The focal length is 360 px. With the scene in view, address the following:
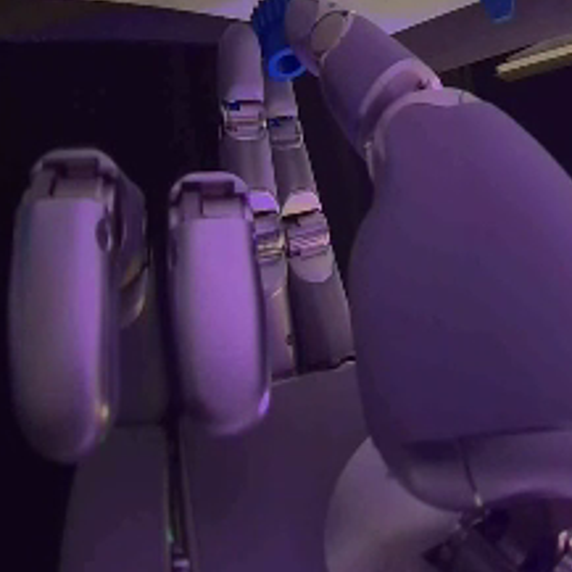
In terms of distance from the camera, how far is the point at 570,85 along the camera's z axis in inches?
59.08

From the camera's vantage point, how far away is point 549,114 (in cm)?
163.5

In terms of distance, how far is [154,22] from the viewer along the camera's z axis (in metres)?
0.141

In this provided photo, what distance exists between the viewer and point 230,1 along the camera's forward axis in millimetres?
131

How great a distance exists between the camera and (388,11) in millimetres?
185

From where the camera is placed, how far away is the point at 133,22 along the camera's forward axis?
5.20 inches
